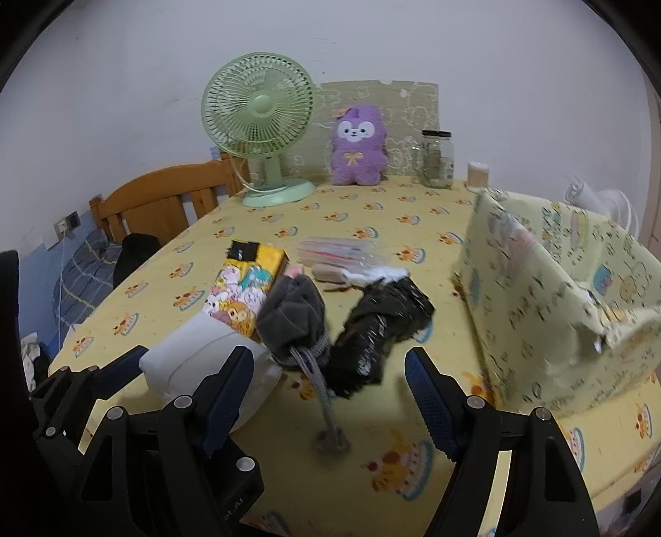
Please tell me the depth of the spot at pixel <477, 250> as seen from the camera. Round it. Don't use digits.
Seventeen centimetres
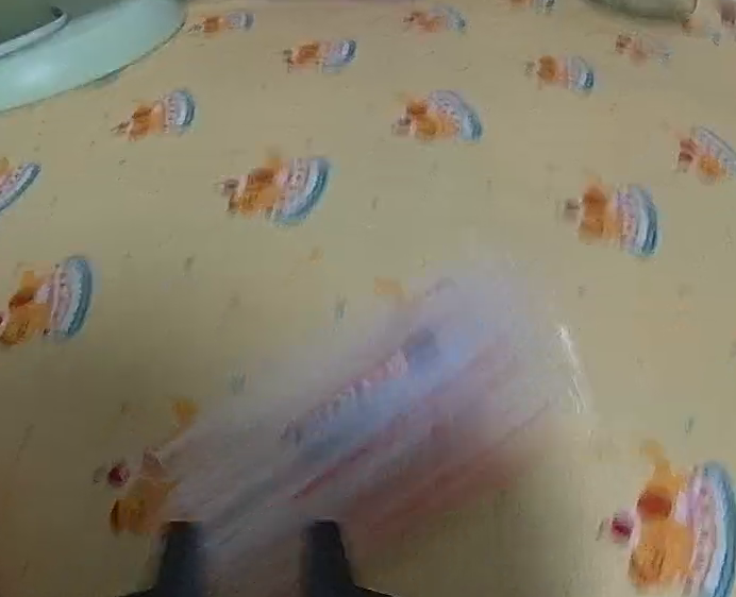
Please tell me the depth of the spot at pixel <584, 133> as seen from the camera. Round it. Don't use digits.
Twenty-six centimetres
